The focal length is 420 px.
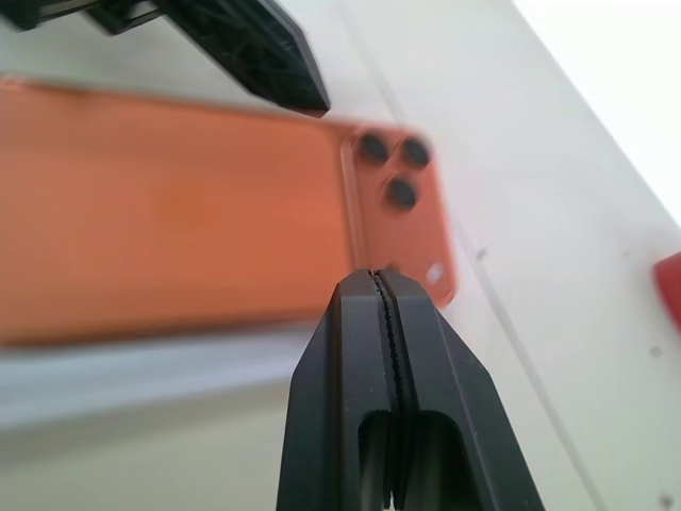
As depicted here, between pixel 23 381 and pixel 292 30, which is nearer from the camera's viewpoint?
pixel 23 381

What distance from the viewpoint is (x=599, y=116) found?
0.466m

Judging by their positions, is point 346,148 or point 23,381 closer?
point 23,381

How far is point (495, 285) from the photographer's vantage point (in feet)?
0.761

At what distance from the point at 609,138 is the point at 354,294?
0.491 meters

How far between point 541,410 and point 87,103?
226mm

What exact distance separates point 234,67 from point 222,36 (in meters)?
0.012

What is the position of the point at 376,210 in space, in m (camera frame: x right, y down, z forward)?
(0.016, -0.018, 0.165)

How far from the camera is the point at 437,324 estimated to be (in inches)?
2.79

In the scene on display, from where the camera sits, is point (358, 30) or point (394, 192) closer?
point (394, 192)

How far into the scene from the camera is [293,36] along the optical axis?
157 mm

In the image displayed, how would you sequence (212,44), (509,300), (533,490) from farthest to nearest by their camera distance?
(509,300)
(212,44)
(533,490)

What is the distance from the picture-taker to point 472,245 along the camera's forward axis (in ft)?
0.787

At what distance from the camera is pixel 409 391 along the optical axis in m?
0.060

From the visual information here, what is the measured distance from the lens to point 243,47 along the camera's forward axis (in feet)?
0.514

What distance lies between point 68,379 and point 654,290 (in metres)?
0.385

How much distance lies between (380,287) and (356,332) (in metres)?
0.016

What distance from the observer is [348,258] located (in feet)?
0.492

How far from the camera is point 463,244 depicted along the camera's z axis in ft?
0.776

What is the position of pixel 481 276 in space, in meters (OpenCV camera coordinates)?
(0.081, 0.012, 0.230)

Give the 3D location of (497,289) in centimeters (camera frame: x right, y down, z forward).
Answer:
(9.0, 1.9, 23.1)

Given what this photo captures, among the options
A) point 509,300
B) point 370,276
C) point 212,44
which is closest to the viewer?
point 370,276
